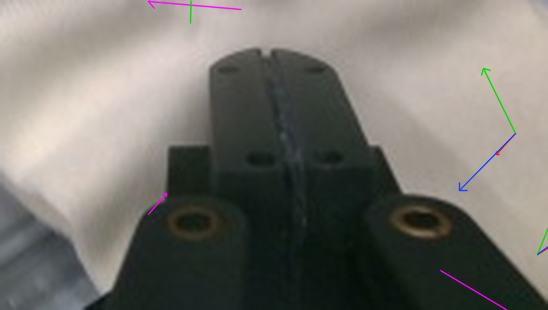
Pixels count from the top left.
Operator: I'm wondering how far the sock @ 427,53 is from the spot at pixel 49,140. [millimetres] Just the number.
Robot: 53
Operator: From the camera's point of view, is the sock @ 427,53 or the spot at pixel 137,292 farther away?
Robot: sock @ 427,53
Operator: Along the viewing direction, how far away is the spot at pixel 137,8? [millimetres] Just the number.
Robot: 91
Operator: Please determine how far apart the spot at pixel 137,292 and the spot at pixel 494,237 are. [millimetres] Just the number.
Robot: 56
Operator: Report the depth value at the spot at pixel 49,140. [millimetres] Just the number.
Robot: 88
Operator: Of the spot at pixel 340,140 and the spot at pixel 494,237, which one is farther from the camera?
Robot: spot at pixel 494,237
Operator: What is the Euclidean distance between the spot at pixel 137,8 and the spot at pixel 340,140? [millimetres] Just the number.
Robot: 36
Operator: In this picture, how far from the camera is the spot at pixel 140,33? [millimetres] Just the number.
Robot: 91
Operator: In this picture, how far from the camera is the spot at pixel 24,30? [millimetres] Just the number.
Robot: 87
